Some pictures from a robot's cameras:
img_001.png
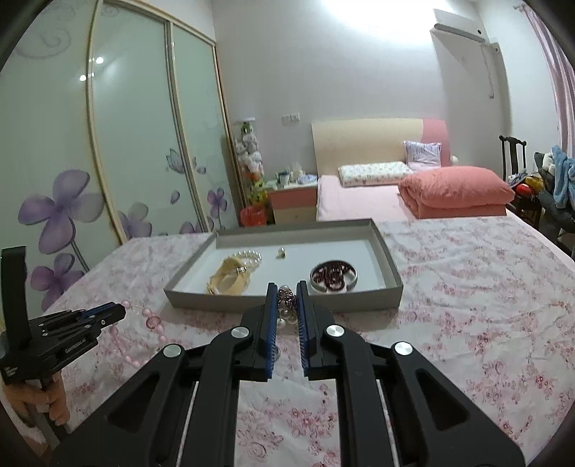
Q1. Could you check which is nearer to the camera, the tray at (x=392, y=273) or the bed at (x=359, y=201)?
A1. The tray is closest.

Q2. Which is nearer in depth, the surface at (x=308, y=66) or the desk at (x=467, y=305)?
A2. Going with the desk at (x=467, y=305).

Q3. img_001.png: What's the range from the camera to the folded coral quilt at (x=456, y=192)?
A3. I'd say 90.6cm.

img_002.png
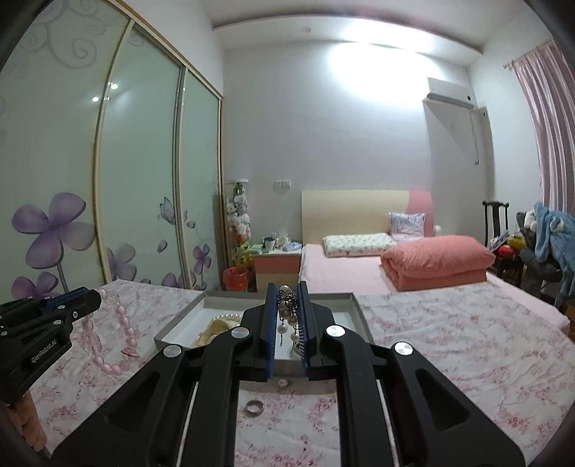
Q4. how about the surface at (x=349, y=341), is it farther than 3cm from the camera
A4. Yes.

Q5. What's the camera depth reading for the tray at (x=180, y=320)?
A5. About 35.2cm.

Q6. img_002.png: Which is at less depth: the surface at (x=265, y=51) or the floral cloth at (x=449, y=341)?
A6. the floral cloth at (x=449, y=341)

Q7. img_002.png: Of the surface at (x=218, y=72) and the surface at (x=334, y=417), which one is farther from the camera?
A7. The more distant is the surface at (x=218, y=72).

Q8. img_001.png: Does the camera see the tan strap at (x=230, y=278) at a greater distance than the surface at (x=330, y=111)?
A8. No.

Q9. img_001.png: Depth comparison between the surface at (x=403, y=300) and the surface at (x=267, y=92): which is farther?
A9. The surface at (x=267, y=92) is further away.

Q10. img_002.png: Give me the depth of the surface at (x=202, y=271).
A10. 190.8cm, roughly.

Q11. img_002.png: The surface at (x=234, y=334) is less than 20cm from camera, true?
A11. Yes.

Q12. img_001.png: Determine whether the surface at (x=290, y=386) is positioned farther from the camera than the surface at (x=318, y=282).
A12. No.

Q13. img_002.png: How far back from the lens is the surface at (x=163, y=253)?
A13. About 138.6cm from the camera.

